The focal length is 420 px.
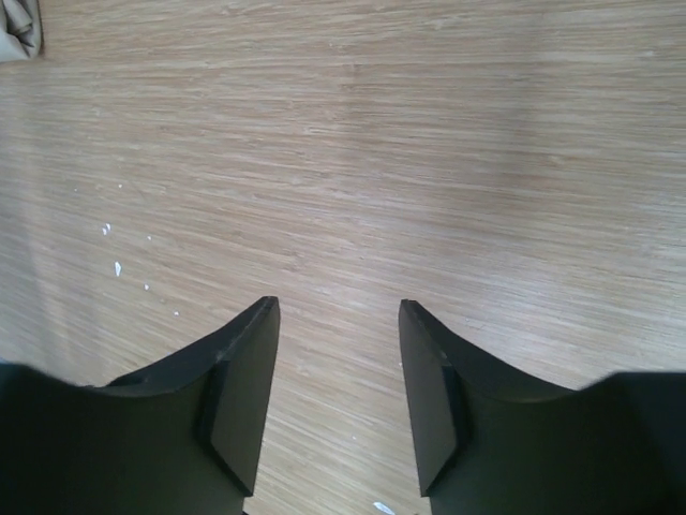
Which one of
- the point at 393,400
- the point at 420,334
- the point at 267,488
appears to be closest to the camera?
the point at 420,334

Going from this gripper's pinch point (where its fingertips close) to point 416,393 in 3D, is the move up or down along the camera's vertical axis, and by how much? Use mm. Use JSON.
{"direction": "down", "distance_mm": 19}

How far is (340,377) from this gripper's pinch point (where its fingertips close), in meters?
0.19

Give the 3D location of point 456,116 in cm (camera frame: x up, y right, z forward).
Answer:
(8.0, 6.3, 23.7)

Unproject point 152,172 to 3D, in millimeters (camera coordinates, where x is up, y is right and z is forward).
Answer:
(77, -174, 378)

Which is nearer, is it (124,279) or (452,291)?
(452,291)

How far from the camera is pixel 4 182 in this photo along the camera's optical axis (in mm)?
523

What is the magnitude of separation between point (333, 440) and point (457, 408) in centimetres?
29.3

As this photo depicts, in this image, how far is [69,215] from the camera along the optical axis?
1.521ft

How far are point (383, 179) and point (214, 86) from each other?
158mm

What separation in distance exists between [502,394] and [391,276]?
0.21 m

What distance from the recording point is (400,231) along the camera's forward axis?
27.0cm

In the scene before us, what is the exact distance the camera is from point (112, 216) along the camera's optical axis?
424mm

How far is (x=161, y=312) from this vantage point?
41.7 centimetres

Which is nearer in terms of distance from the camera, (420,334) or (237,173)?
(420,334)

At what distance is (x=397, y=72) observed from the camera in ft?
0.81

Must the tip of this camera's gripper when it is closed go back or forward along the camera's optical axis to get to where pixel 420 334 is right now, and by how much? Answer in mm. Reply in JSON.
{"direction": "back", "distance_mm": 42}

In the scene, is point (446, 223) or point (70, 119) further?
point (70, 119)

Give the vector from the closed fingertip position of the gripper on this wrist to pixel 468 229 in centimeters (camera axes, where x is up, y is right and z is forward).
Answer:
(3.4, 7.6, 9.8)

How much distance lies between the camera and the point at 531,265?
0.770 ft

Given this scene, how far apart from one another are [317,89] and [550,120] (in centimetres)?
14.4

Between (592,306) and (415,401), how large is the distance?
15.8 cm

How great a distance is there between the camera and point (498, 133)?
0.749 ft

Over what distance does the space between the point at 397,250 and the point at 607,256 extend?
0.12m

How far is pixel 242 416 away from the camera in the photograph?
0.10 meters

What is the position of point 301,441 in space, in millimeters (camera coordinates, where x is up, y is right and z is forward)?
(-157, -37, 357)

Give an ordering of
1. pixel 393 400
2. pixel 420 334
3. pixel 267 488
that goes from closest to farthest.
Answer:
pixel 420 334 → pixel 393 400 → pixel 267 488
